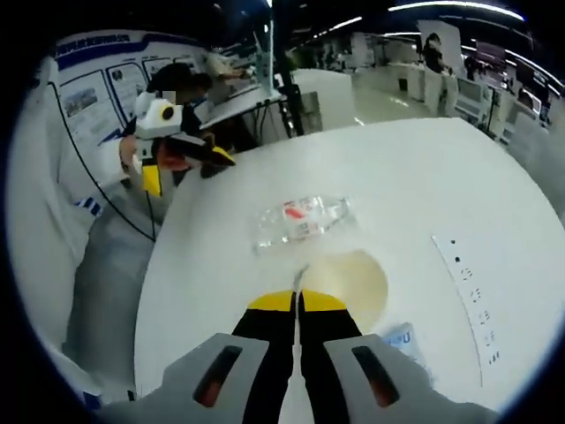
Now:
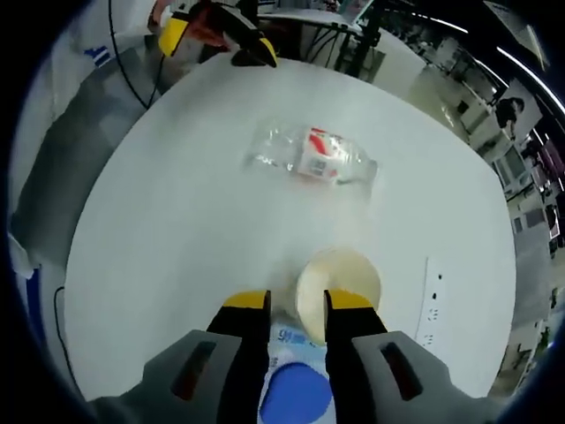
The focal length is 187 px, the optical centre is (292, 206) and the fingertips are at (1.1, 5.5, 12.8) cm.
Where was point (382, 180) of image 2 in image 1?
[361, 204]
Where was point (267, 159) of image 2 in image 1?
[267, 242]
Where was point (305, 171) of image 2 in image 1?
[297, 236]
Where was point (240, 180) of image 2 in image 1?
[254, 267]
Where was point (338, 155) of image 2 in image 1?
[313, 211]
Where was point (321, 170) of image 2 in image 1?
[307, 228]
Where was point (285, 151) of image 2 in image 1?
[276, 230]
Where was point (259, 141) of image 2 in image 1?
[255, 233]
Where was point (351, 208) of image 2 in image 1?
[345, 240]
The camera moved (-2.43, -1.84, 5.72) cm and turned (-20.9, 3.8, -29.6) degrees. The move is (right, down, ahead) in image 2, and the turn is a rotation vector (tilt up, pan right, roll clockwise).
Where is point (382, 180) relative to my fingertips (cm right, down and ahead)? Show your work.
In image 1: (361, 204)
Lens distortion: too large to triangulate
Estimated depth: about 26.9 cm
Right of the camera: about 14.1 cm
Down from the camera: about -4.0 cm
From the fingertips = (right, down, depth) - fingertips = (14.1, -4.0, 26.9) - (1.1, 5.5, 12.8) = (13.0, -9.5, 14.1) cm
Between the fingers? no
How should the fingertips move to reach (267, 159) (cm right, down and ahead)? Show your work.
In image 1: (267, 242)
Lens distortion: too large to triangulate
Estimated depth: about 23.4 cm
Right of the camera = (x - centre x) * depth / focal length = (267 - 292) * 23.4 / 187 = -3.1 cm
Down from the camera = (y - centre y) * depth / focal length = (159 - 206) * 23.4 / 187 = -5.9 cm
From the fingertips = (right, down, depth) - fingertips = (-3.1, -5.9, 23.4) - (1.1, 5.5, 12.8) = (-4.2, -11.4, 10.6) cm
Between the fingers? no
